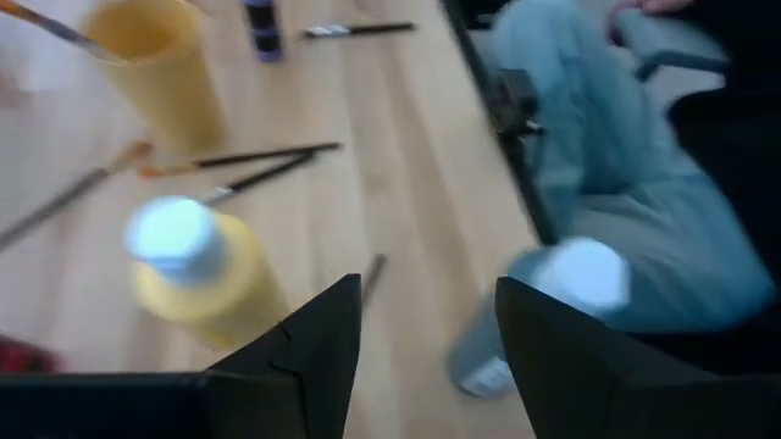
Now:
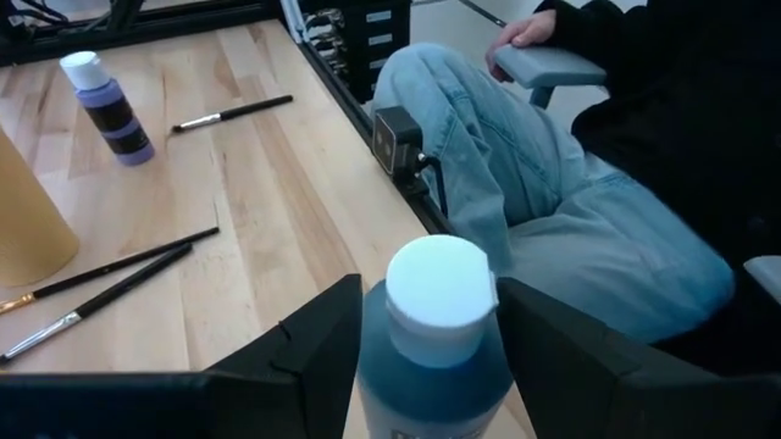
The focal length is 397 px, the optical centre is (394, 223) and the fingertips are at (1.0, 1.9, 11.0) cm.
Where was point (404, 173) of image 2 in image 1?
[509, 134]
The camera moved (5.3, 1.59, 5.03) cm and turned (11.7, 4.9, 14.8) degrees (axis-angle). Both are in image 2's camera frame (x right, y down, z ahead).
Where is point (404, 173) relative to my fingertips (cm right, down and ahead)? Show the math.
In image 1: (509, 134)
Lens distortion: small
Corrected for the turn = (509, 134) rotated by (-11.7, -4.9, -14.8) degrees = (455, 196)
Disparity in x = 455 − 404 = 51 px
Pixels from centre = 455 − 394 = 61 px
Depth = (focal length × move right − pixels from centre × move ahead) / disparity = (397 × 5.3 − 61 × 5.03) / 51 = (2104.1 − 306.83) / 51 = 1797.27 / 51 = 35.2 cm
Right of the camera = (x − centre x) × depth / focal length = (404 − 394) × 35.2 / 397 = 0.9 cm
Down from the camera = (y − centre y) × depth / focal length = (173 − 223) × 35.2 / 397 = -4.4 cm
From the fingertips = (right, down, depth) − fingertips = (0.9, -4.4, 35.2) − (1.0, 1.9, 11.0) = (-0.1, -6.3, 24.2) cm
Would closing now pinch that exact spot? no
